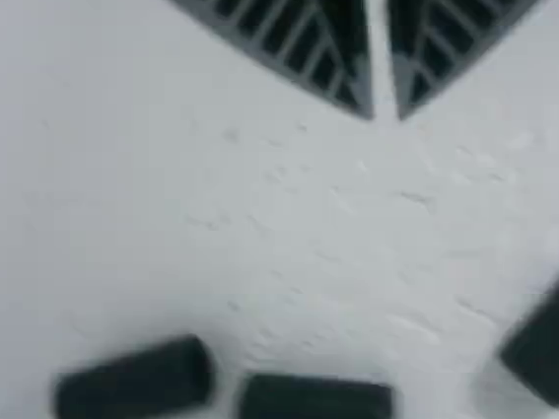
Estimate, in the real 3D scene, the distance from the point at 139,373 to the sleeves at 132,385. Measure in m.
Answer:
Looks like 0.006 m.
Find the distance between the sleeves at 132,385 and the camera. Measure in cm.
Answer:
21.0 cm.
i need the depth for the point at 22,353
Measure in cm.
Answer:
Its depth is about 22.9 cm.
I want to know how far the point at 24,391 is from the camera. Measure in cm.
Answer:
Its depth is about 22.9 cm.
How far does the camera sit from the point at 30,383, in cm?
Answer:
22.8 cm, roughly.
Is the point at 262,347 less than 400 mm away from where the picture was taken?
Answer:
Yes.
